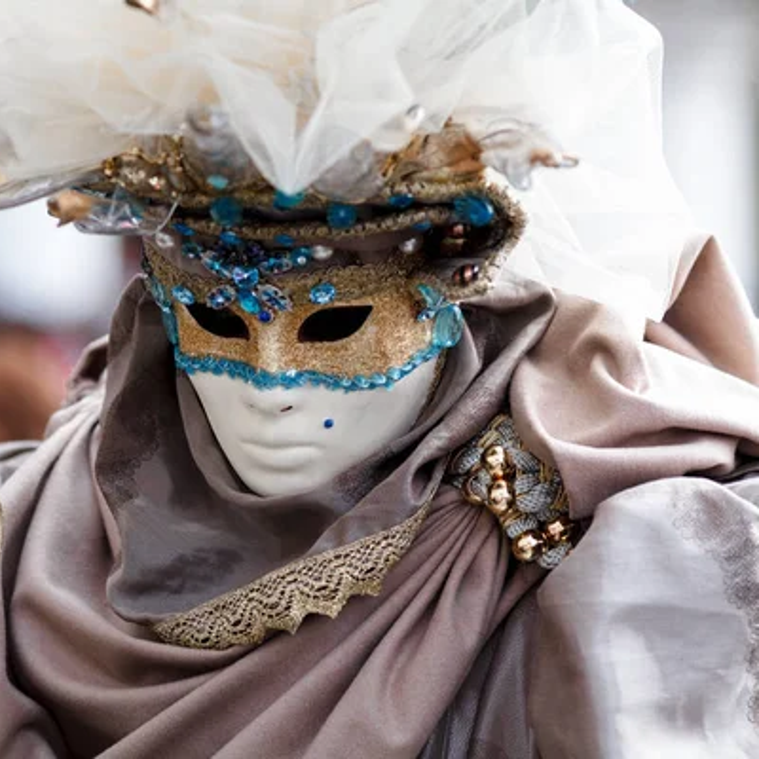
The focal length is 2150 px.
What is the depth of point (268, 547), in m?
1.452
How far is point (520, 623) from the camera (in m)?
1.379
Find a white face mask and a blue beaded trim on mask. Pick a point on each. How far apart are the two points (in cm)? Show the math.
White face mask: pixel (306, 427), depth ≈ 139.2 cm
Blue beaded trim on mask: pixel (300, 376), depth ≈ 138.0 cm
Gap across the image ≈ 3.3 cm
Depth gap = 139.2 - 138.0 = 1.2 cm
Straight-line distance = √(gap across the image² + depth gap²) = √(3.3² + 1.2²) = 3.5 cm
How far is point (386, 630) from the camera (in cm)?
139.2
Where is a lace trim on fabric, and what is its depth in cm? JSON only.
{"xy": [293, 592], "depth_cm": 139.3}
